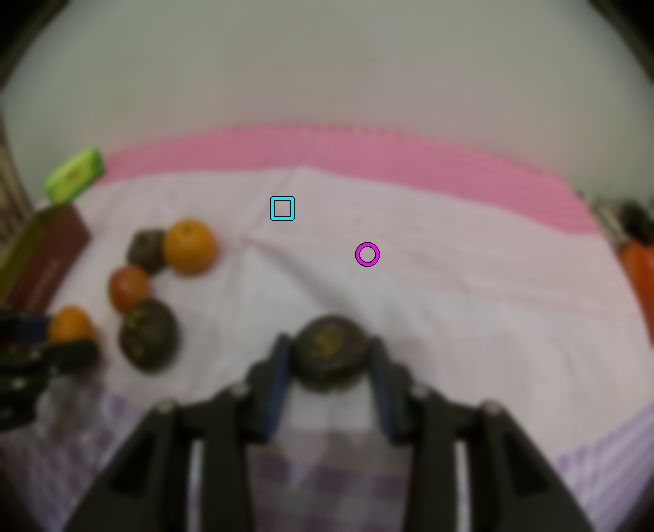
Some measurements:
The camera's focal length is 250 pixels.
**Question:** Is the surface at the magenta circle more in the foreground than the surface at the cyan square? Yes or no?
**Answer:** yes

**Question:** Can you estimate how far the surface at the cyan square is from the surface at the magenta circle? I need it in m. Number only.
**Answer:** 0.081

